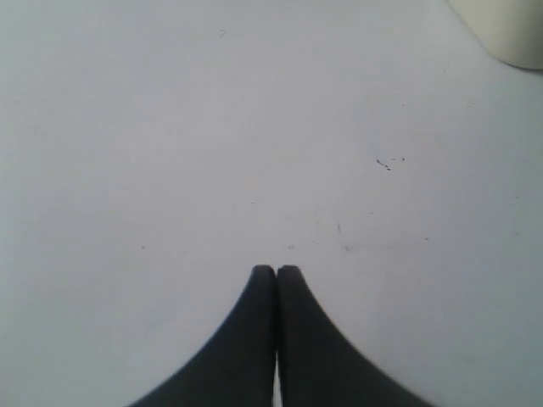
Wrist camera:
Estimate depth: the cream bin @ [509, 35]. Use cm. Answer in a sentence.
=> The distance between the lens and the cream bin @ [509, 35] is 35.8cm.
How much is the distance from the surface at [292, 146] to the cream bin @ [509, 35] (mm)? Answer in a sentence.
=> The distance of the surface at [292, 146] from the cream bin @ [509, 35] is about 214mm.
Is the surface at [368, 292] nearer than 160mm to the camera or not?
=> No.
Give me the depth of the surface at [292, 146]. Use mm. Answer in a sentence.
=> Seen from the camera, the surface at [292, 146] lies at a depth of 319mm.
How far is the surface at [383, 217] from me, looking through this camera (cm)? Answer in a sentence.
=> From the viewpoint of this photo, the surface at [383, 217] is 26.7cm away.
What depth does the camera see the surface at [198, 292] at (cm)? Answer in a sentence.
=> The surface at [198, 292] lies at roughly 23.3cm from the camera.
